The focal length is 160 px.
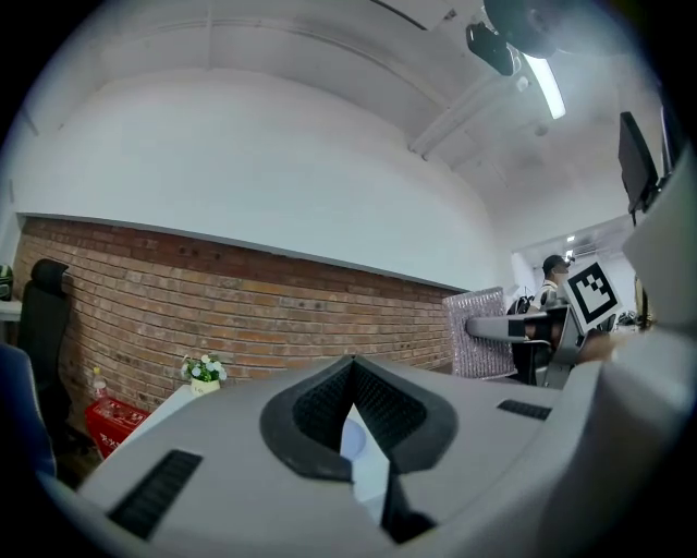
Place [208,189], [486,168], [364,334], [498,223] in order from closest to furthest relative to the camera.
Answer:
[208,189] < [364,334] < [486,168] < [498,223]

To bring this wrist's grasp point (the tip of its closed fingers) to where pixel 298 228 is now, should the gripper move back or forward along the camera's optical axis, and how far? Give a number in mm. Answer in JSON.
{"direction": "forward", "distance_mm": 609}

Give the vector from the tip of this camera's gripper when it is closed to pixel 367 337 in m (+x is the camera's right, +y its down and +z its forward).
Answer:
(0.103, 0.301, 0.819)

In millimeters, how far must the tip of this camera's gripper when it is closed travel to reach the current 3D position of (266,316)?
733

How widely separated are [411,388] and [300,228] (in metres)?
0.76

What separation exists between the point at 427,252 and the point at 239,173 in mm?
1231

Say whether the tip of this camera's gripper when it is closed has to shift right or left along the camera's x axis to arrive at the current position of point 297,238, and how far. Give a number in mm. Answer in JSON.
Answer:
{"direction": "left", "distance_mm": 235}

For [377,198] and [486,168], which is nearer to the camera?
[377,198]

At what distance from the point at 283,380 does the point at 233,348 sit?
2.565 ft

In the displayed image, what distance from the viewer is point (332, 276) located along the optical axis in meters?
0.90

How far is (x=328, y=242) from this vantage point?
0.77 meters

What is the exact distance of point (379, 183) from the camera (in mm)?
1022

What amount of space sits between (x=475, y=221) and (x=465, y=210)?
24.5cm

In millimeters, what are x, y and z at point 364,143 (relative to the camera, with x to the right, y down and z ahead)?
(121, -1030, 1057)

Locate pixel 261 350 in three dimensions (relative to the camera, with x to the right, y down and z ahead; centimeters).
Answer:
(-40.2, 34.1, 67.4)

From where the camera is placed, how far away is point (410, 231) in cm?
105.6

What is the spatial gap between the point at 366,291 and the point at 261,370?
0.70m

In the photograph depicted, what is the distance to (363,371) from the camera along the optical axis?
9.7cm

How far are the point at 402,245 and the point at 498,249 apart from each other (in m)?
2.26

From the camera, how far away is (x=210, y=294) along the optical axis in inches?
24.28

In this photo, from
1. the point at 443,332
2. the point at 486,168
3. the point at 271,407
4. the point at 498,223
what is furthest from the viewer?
the point at 498,223

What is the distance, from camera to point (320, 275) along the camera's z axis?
873 millimetres

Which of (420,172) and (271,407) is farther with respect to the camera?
(420,172)

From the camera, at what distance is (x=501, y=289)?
188 mm

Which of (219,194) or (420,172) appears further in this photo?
(420,172)

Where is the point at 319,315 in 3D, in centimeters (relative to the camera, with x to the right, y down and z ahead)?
(-15.0, 19.9, 83.0)

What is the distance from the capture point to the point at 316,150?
84.6 cm
